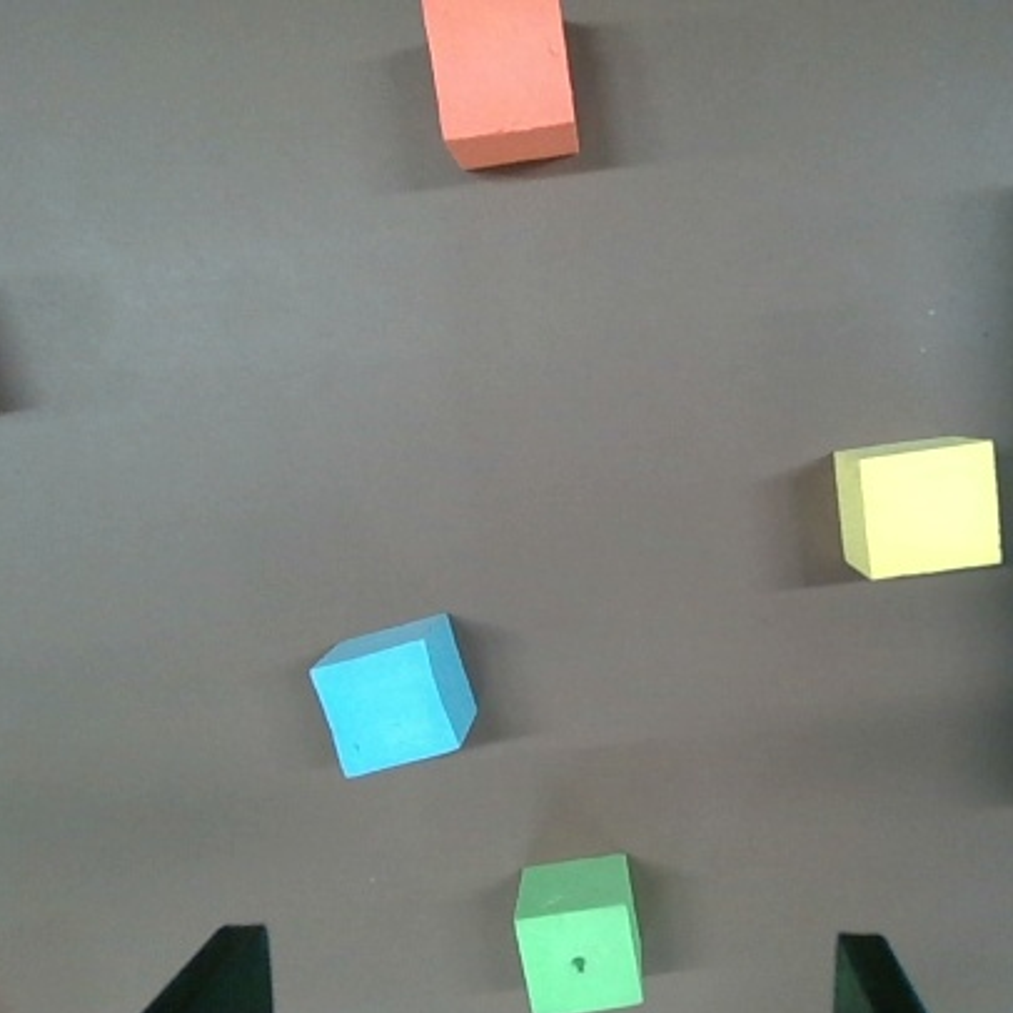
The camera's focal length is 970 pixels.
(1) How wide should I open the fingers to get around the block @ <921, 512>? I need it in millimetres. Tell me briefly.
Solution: Maybe 75 millimetres.
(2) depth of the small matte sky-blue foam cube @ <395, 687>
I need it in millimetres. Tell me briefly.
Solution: It's 478 millimetres away.
